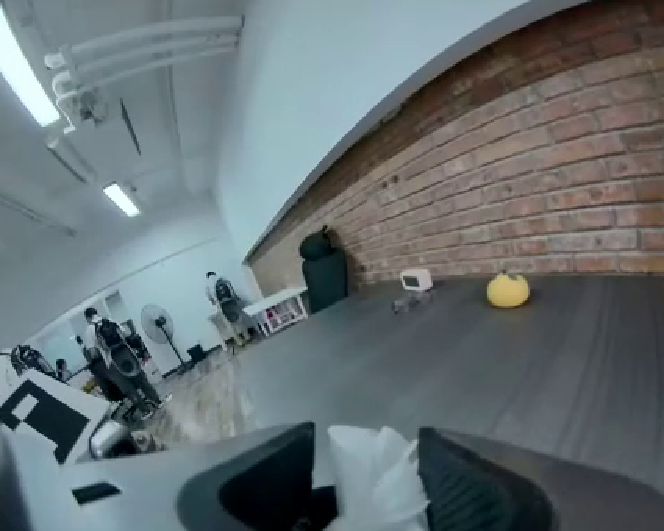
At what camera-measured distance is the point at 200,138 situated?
3.033 m

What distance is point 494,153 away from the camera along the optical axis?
0.572 meters

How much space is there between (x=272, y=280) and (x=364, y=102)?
9.825 feet

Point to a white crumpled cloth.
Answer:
[367,480]

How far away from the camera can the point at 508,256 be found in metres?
0.620

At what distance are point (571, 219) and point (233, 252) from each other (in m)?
4.930

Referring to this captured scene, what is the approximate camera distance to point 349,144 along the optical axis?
1.010 meters

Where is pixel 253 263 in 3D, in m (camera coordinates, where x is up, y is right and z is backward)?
(0.061, -1.373, -4.151)

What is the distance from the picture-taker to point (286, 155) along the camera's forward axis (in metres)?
1.393

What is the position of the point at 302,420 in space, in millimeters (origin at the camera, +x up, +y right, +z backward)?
(-280, -63, -372)

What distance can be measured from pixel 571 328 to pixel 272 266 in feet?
10.238

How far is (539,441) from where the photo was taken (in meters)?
0.148

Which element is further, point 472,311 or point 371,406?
point 472,311

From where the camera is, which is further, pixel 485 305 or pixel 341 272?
pixel 341 272

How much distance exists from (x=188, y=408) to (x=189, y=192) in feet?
12.910

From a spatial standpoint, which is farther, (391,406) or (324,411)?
(324,411)

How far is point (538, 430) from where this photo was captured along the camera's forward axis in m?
0.161

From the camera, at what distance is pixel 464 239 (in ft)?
2.449
